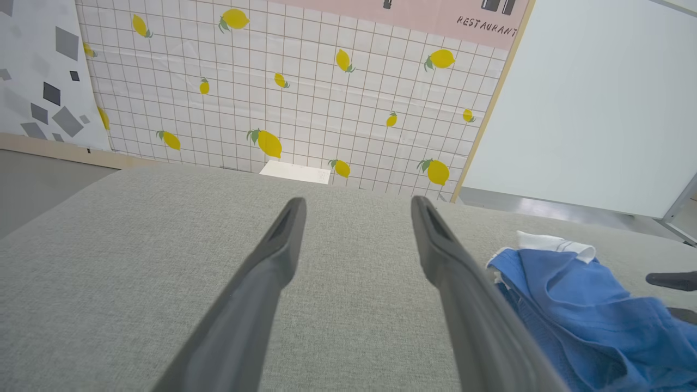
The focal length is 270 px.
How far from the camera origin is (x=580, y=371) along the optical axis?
0.549 ft

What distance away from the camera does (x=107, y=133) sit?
0.909 m

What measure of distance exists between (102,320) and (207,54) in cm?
78.7

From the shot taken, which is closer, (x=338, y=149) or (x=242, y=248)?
(x=242, y=248)

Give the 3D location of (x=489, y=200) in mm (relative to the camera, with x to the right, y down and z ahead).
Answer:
(642, 67, 1177)

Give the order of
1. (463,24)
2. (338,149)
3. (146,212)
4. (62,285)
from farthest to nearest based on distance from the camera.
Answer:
(338,149) → (463,24) → (146,212) → (62,285)

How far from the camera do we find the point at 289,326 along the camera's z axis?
0.209 m

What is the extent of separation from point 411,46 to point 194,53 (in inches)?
24.83

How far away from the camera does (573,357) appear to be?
6.87 inches

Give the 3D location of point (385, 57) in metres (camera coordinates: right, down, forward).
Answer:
(0.117, -0.369, 0.764)

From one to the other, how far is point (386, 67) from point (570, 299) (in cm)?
72.3

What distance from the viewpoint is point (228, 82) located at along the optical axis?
81.1 centimetres

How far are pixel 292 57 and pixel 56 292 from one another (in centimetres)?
73.3

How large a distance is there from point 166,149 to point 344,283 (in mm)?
954

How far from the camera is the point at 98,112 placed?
867mm

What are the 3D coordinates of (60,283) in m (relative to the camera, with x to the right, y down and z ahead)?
(-0.242, 0.084, 0.215)

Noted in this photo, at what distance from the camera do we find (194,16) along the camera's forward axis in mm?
723

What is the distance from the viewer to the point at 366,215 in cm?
35.9

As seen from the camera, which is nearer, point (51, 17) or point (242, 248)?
point (242, 248)

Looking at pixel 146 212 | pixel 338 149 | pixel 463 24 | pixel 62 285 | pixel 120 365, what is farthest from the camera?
pixel 338 149

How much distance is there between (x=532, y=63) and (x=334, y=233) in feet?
3.289

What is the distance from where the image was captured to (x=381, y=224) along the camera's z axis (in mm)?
344

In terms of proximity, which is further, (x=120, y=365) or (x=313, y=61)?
(x=313, y=61)
